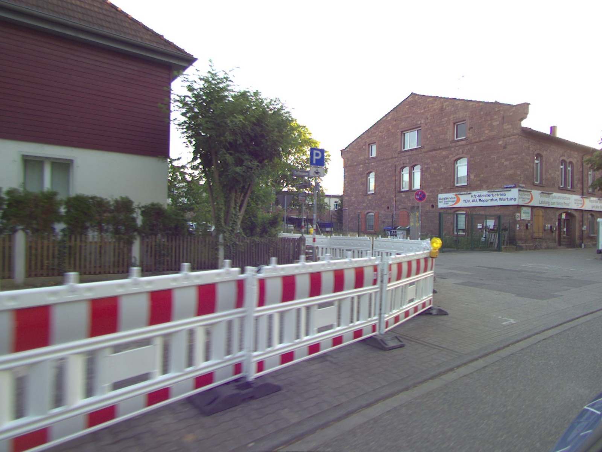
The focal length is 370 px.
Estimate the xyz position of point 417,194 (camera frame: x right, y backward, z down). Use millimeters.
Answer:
(5865, -18946, -1515)

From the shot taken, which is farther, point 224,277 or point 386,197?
point 386,197

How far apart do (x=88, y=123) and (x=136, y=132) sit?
3.82ft

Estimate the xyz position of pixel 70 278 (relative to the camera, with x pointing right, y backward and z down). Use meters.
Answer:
(-5.00, -8.06, 1.11)

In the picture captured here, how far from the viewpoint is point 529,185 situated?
24.9 m

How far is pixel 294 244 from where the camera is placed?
38.1 feet

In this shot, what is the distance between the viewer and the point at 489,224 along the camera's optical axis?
74.4 feet

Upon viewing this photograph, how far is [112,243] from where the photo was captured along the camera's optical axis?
8.58 meters

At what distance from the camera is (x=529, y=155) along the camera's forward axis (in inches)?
979

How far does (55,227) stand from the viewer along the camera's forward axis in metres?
7.98

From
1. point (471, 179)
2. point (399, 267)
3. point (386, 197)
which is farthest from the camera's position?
point (386, 197)

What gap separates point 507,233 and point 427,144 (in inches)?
377

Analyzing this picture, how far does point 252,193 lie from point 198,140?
4.39 m

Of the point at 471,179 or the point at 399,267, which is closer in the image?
the point at 399,267

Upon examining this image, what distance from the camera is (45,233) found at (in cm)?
780

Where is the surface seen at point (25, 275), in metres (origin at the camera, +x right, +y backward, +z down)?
(-5.66, -7.59, 0.97)

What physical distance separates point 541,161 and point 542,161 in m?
0.07

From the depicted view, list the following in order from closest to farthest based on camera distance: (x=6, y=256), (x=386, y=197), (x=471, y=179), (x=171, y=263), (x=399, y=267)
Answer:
(x=399, y=267)
(x=6, y=256)
(x=171, y=263)
(x=471, y=179)
(x=386, y=197)

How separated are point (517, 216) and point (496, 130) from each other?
5833mm

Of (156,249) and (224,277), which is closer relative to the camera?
(156,249)

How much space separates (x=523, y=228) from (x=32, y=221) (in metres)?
26.1

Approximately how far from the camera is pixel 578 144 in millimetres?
28836

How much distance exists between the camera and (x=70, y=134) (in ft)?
30.7
